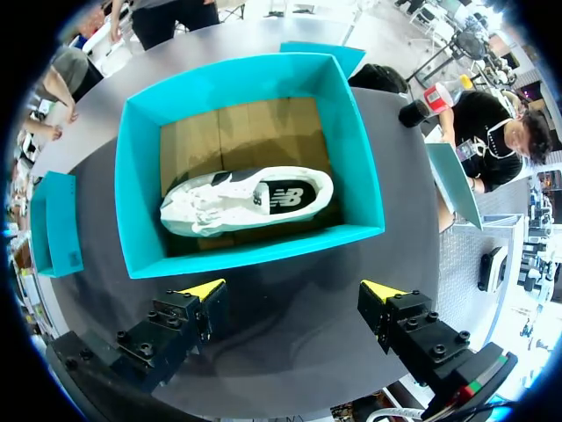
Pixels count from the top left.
**Question:** I'd like to know which is nearer the camera: the surface at (x=270, y=370) or the surface at (x=234, y=177).
**Answer:** surface at (x=234, y=177)

**Question:** How far back from the lens is the surface at (x=188, y=258)? In m, please.
**Answer:** 0.264

**Question:** Tell me how far into the scene the surface at (x=231, y=248) sits, measured from the camera. In m, please.
**Answer:** 0.306

**Question:** What's the camera's distance to the surface at (x=424, y=279)? In m, please.
**Answer:** 0.403

**Question:** How far is the surface at (x=345, y=369) from the surface at (x=231, y=248)? In m, please.
**Answer:** 0.460

**Question:** The surface at (x=166, y=163) — depth? In m, please.
**Answer:** 0.308

**Question:** Range to the surface at (x=345, y=369)? In m, please.
**Answer:** 0.373

